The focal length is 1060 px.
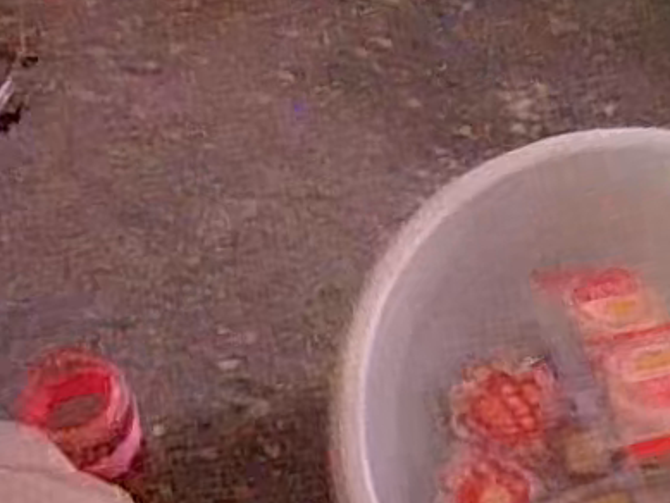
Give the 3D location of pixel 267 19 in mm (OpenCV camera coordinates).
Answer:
(-76, -262, 1180)

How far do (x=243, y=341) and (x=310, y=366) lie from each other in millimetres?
70

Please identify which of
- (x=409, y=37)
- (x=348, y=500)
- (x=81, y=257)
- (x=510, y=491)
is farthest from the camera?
(x=409, y=37)

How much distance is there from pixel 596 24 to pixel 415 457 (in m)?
0.58

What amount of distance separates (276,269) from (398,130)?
8.23 inches

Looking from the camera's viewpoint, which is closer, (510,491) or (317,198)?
(510,491)

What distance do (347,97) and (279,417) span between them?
0.38 m

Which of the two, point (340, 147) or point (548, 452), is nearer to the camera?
point (548, 452)

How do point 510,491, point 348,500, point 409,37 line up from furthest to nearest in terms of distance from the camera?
point 409,37, point 510,491, point 348,500

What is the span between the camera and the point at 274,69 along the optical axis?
1151 mm

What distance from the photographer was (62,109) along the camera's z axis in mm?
1123

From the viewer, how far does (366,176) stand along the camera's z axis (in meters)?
1.08

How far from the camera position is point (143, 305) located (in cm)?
101.5

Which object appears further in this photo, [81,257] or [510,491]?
[81,257]

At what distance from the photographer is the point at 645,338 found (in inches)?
32.64

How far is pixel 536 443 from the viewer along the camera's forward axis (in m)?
0.91

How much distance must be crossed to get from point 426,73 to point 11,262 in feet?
1.56

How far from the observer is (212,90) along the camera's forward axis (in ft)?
3.76

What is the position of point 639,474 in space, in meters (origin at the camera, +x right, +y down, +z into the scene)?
(0.246, 0.178, 0.873)

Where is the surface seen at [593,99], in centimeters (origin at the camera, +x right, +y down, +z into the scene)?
(28.9, -17.0, 116.5)

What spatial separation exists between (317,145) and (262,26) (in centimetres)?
17.0

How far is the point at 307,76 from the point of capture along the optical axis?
114.7 cm

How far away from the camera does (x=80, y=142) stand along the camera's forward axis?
1.11 m
